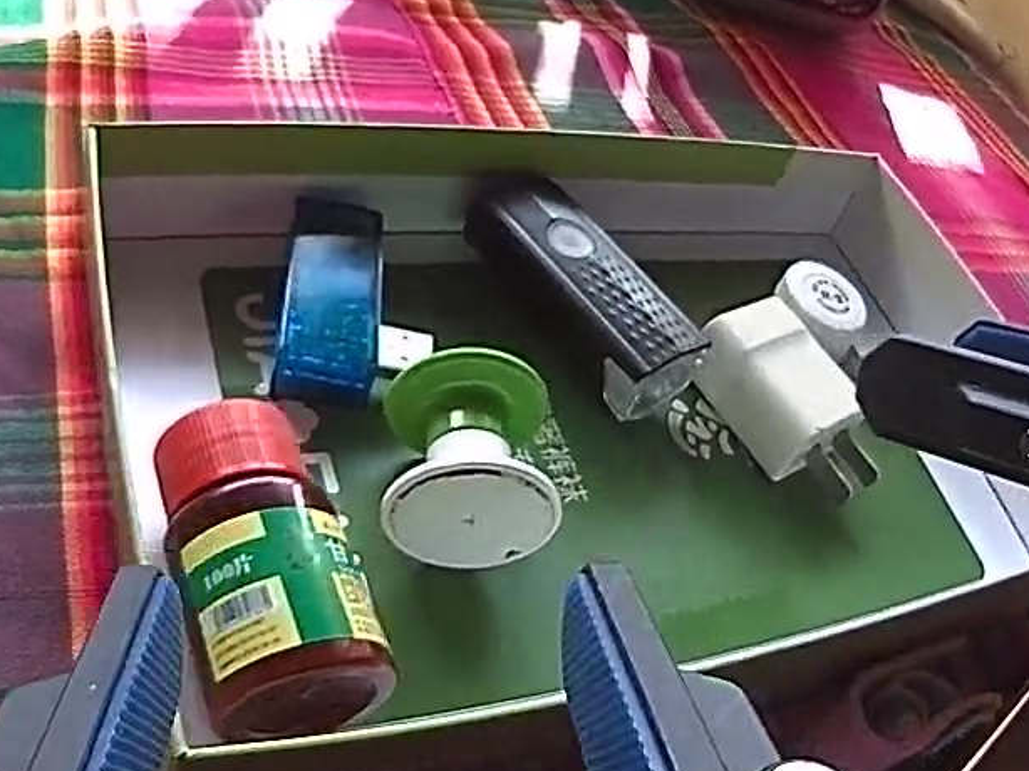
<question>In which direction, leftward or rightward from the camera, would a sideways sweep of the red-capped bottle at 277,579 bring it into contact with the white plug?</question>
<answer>rightward</answer>
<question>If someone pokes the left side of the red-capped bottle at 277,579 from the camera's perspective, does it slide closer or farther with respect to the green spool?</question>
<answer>closer</answer>
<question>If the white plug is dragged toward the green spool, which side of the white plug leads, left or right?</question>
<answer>left</answer>
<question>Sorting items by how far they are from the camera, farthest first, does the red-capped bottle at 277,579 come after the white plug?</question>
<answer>yes</answer>
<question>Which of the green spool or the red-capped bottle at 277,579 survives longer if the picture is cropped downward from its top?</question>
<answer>the red-capped bottle</answer>
